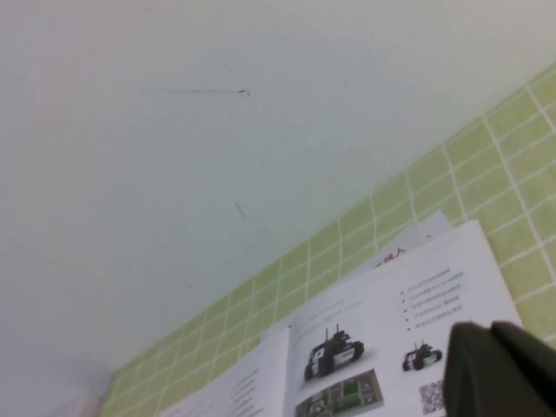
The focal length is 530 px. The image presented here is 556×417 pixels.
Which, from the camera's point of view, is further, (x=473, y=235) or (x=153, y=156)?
(x=153, y=156)

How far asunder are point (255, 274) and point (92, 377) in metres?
0.356

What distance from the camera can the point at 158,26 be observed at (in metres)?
0.541

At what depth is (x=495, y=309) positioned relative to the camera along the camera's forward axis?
375mm

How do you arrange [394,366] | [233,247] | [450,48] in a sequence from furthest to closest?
[233,247]
[450,48]
[394,366]

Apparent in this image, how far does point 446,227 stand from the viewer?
1.569 feet

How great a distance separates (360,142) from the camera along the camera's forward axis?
1.978ft

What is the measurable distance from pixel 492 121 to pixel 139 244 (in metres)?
0.451

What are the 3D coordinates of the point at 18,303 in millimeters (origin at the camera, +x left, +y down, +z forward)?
(367, 119, 759)

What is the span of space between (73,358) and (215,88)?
1.637 feet

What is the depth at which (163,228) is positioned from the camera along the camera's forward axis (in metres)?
0.686

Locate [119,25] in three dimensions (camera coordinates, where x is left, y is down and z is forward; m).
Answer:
(0.159, -0.197, 0.539)

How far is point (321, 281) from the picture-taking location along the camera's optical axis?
56.6 cm

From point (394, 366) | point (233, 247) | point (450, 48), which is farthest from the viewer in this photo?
point (233, 247)

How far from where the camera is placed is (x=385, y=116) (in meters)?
0.575

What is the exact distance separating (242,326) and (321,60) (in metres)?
0.312

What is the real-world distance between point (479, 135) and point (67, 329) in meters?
0.626

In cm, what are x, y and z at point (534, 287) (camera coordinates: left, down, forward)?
(-18.0, 4.7, 37.1)

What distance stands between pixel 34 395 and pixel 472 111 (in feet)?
2.594

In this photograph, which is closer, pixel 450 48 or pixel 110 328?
pixel 450 48

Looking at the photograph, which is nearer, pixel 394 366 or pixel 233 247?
pixel 394 366

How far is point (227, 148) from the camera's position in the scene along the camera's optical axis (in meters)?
0.621

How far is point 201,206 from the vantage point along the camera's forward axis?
66.6 centimetres
